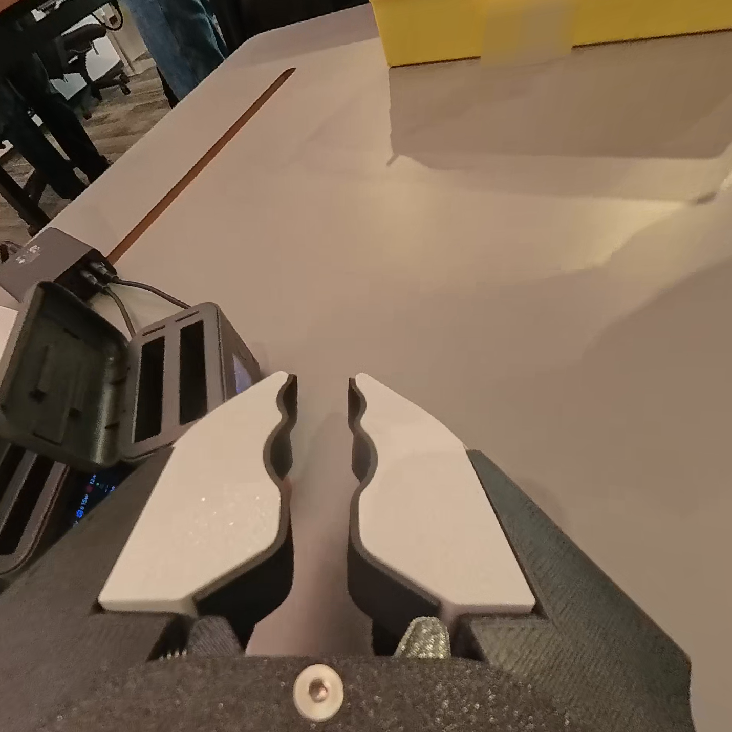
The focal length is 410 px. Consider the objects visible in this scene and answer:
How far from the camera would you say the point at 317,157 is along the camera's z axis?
0.361 metres

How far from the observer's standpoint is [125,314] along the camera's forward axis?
10.78 inches

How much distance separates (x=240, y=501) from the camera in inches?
2.95

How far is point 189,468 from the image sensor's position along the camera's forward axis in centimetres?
8.2

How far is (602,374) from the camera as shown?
17.6 cm

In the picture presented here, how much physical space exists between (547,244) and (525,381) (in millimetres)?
86

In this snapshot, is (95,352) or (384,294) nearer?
(95,352)

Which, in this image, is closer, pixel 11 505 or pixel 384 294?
pixel 11 505

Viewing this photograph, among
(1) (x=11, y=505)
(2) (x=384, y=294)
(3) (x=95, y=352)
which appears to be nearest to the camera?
(1) (x=11, y=505)

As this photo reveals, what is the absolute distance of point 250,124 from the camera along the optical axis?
44.9 centimetres

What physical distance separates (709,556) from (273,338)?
0.669 feet

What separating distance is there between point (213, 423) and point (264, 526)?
36mm

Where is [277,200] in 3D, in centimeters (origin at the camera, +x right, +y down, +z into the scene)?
(-7.2, -12.8, 33.5)

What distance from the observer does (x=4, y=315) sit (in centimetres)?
33.2

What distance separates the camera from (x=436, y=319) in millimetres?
215

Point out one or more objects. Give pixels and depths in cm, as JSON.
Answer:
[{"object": "chargers", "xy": [185, 380], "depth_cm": 16.3}, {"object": "pale grey table", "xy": [446, 289], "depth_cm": 22.7}]

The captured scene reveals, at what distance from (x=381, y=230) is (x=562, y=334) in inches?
5.26

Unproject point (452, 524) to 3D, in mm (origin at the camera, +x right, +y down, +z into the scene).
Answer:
(16, 30, 75)
